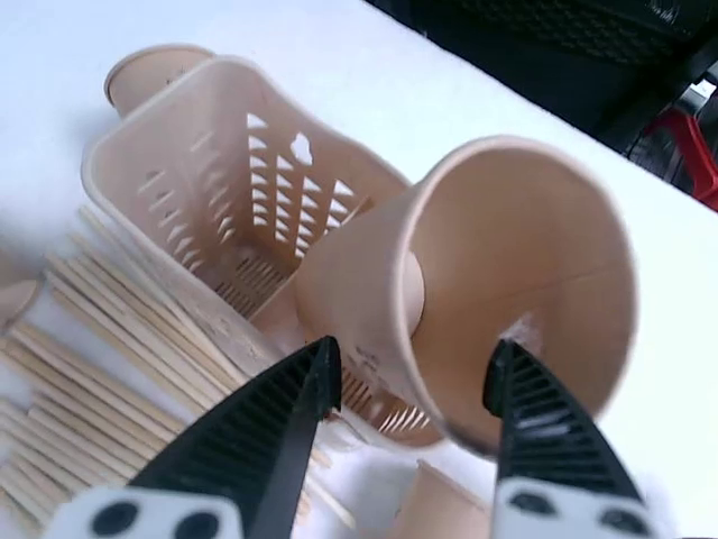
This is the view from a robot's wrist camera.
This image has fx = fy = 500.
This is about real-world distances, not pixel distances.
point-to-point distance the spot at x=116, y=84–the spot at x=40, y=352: 157 millimeters
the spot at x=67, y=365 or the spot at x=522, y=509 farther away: the spot at x=67, y=365
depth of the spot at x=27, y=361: 282 millimeters
